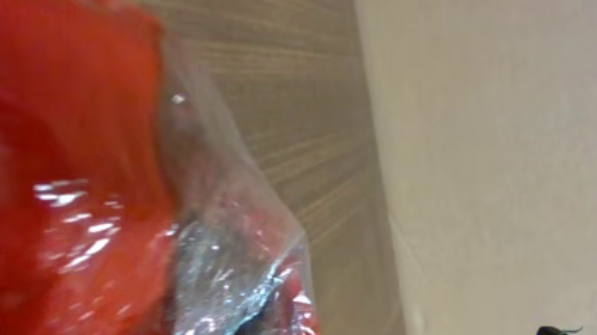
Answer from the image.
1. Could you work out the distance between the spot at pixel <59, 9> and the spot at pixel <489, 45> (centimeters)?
27.0 centimeters
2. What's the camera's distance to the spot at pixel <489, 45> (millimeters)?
About 303 millimeters.
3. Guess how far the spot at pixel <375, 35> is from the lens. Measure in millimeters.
Close to 332 millimeters.
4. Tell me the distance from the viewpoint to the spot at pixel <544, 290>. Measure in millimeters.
325 millimeters.
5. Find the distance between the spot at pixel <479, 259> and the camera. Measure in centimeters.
Estimated at 33.4 centimeters.
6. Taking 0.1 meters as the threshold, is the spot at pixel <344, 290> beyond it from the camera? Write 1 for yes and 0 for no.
1
